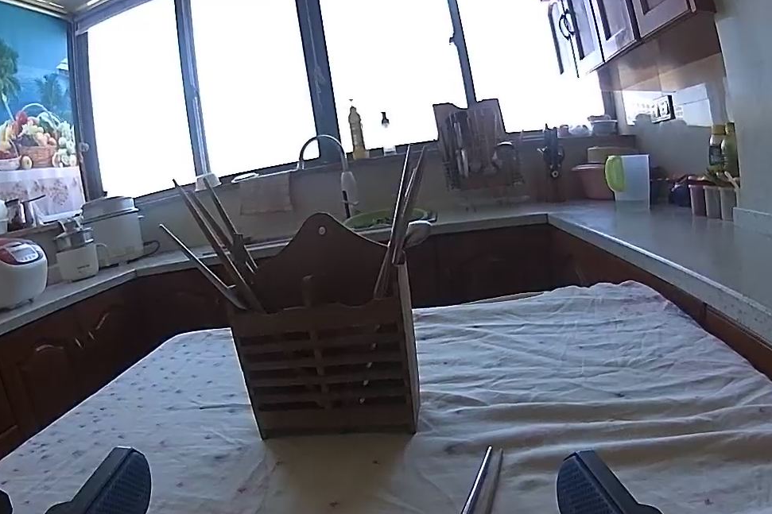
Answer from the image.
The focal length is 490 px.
Distance from the tabletop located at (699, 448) to the holder located at (333, 357) in cm? -> Close to 29.6 cm.
How broad is the holder in cm? -> That'd be about 15.2 cm.
Tell me which of the tabletop and the holder is more distant from the lens. -> The holder, by depth.
